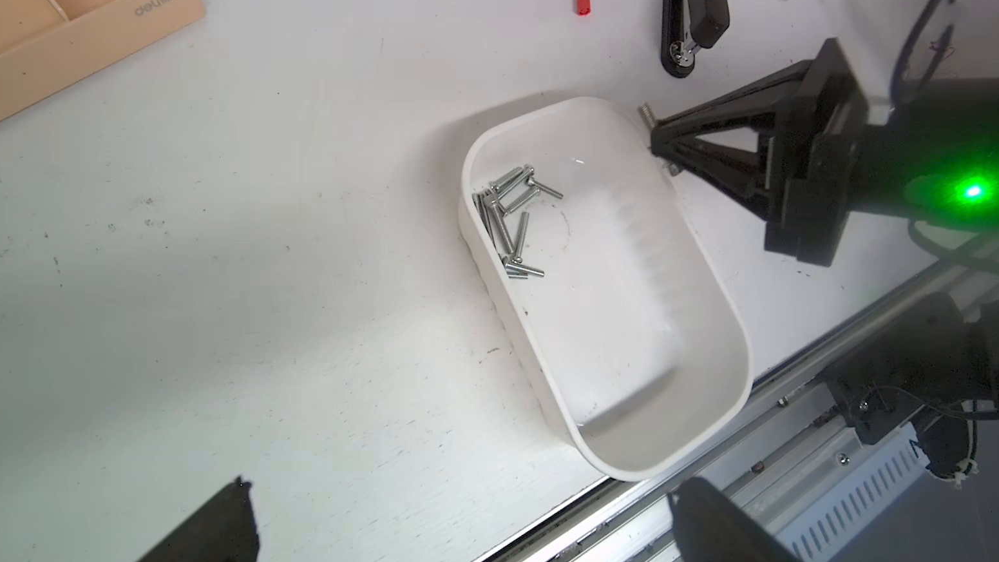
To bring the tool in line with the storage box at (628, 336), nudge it right.
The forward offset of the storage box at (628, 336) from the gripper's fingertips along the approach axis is 0.24 meters.
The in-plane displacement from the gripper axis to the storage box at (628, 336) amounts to 0.13 meters right and 0.14 meters down.
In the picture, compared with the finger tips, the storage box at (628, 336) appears higher.
